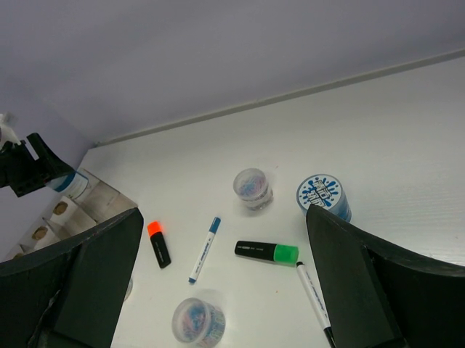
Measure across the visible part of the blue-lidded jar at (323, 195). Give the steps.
Actual size ≈ 6.7 cm
Opposite edges: (296, 190), (346, 200)
Size in pixels = √((346 − 296)² + (200 − 190)²) = 51 px
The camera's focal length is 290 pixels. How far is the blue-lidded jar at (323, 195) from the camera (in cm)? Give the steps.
Depth = focal length × actual size / size in pixels = 290 × 6.7 / 51 = 38.1 cm
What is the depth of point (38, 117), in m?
0.848
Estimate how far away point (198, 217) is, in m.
0.560
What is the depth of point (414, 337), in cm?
6.5
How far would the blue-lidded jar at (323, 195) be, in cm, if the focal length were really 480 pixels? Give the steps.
Depth = focal length × actual size / size in pixels = 480 × 6.7 / 51 = 63.1 cm
